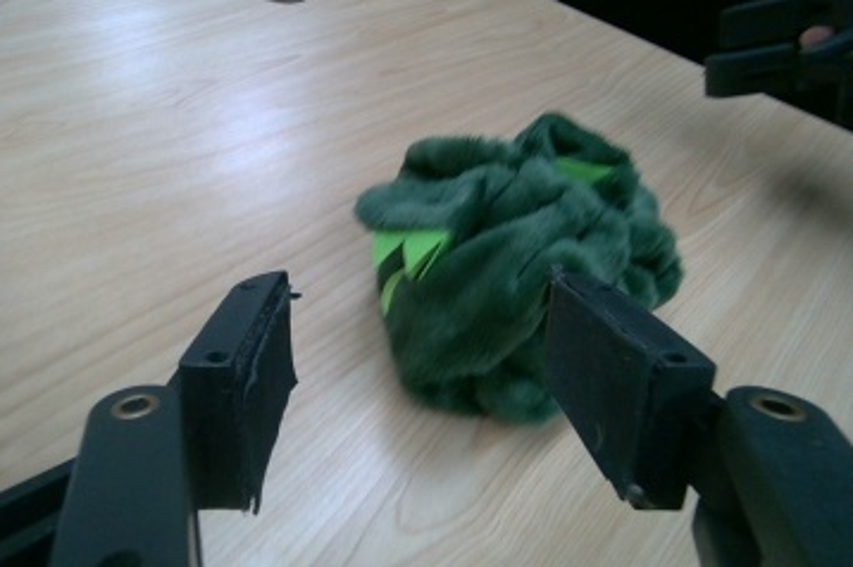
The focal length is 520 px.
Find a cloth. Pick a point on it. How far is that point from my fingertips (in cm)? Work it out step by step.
Where the fingertips would meet: at (409, 315), depth ≈ 11.4 cm
Cloth: at (525, 275), depth ≈ 16.1 cm
Forward = object depth - fingertip depth = 16.1 - 11.4 = 4.7 cm
Right of the fingertips ≈ 4.0 cm
Down from the fingertips ≈ -0.9 cm
Total distance = √(forward² + right² + down²) = √(4.7² + 4.0² + (-0.9)²) = 6.2 cm
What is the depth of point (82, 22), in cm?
37.8
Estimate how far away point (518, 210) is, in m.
0.17
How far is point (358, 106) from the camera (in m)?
0.35
